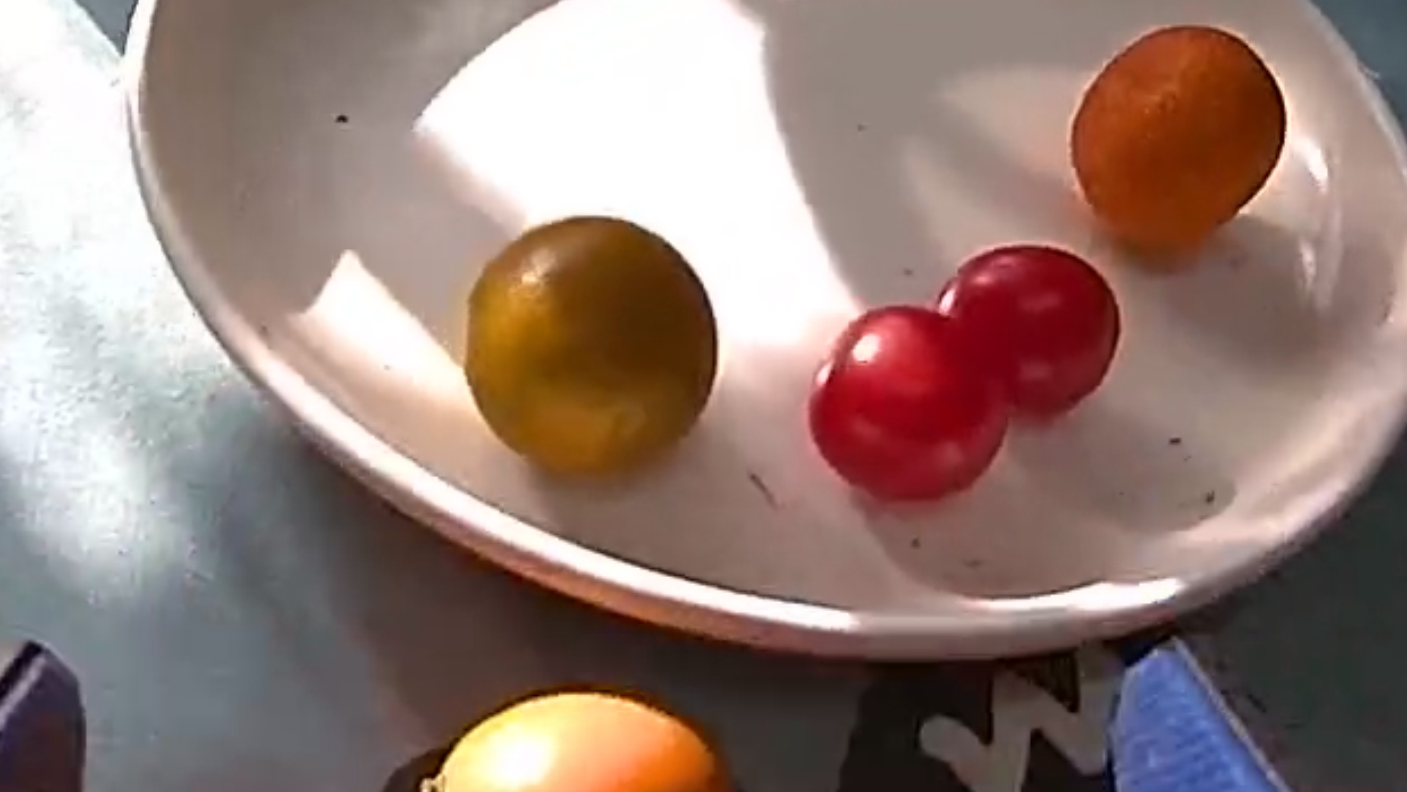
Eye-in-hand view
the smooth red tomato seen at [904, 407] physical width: 31 mm
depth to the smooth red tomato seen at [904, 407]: 210 mm
